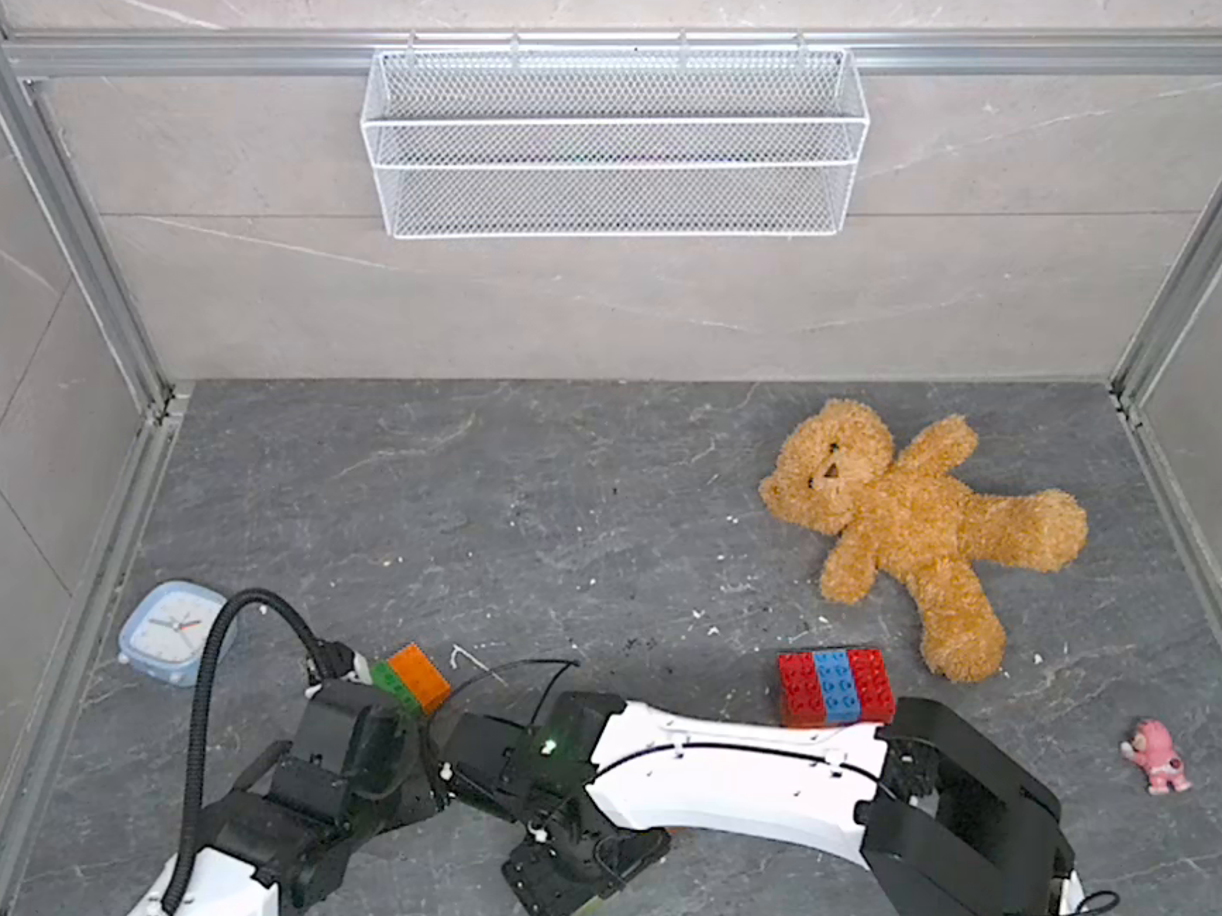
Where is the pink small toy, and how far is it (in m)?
(1149, 743), 0.917 m
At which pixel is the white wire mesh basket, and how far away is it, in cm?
(754, 154), 90.0 cm
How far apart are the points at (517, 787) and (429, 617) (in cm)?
41.8
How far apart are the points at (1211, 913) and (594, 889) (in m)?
0.52
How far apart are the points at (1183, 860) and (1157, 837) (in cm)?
2.4
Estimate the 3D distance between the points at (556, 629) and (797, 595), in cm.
24.7
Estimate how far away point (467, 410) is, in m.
1.21
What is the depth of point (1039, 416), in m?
1.21
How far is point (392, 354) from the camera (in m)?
1.23
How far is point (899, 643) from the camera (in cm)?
101.3
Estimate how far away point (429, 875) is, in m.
0.87
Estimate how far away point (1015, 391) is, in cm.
123.4
